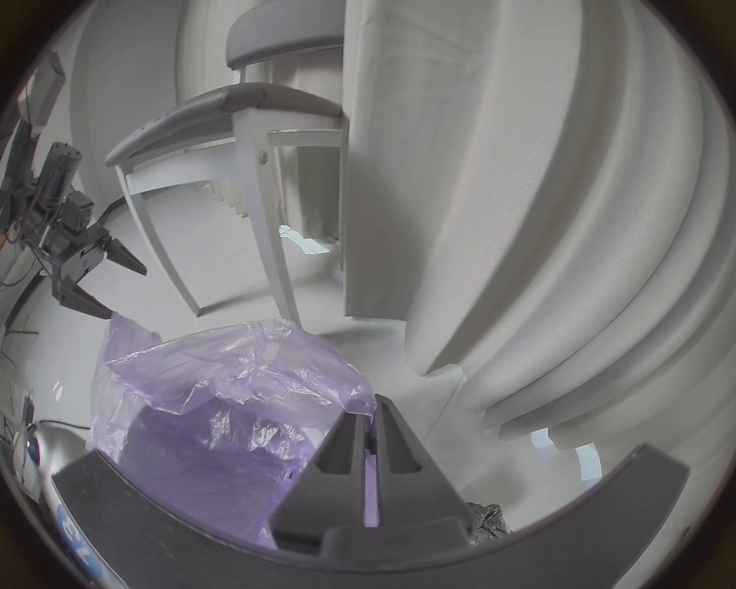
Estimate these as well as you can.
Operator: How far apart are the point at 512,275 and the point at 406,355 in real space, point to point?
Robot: Best guess: 10.8 in.
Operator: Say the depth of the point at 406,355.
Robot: I'd say 16.3 in.
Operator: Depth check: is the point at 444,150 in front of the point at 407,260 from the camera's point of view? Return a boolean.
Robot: true
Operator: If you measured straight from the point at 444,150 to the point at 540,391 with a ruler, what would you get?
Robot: roughly 13.6 in
